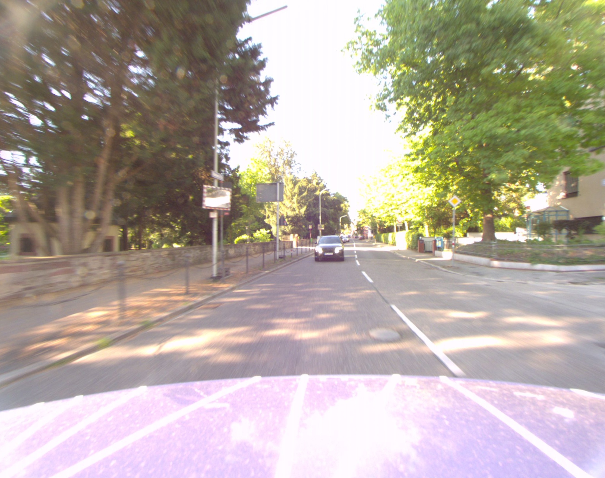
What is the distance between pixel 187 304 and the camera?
6.61 metres

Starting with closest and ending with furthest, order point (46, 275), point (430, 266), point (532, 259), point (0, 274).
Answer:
point (0, 274) < point (46, 275) < point (532, 259) < point (430, 266)

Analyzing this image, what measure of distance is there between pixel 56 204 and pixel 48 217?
0.52 meters

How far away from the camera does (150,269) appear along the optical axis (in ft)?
33.6

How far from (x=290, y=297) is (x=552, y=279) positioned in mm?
9280

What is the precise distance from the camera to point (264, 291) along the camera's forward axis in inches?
327

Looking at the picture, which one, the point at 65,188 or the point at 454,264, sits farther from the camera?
the point at 454,264

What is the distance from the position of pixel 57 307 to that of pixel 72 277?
5.01ft

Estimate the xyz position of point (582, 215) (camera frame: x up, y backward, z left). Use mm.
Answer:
(1436, -16832, -17573)

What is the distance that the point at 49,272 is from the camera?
6.94m

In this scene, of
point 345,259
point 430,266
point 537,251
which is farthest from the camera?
point 345,259

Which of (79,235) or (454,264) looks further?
(454,264)

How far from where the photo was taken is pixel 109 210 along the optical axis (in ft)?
31.2

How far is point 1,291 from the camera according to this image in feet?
19.6

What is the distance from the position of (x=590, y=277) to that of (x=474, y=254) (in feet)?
16.1

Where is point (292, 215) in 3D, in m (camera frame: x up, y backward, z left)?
(3.02, -35.71, 1.35)

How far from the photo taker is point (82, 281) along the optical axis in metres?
7.74

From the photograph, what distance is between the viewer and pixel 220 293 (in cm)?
782

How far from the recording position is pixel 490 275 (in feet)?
34.9

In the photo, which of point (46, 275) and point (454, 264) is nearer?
point (46, 275)

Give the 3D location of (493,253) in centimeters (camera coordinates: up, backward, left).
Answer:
(-72, -1367, -973)

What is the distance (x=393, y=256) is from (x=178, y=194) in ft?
52.7

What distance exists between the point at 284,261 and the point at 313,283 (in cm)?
754
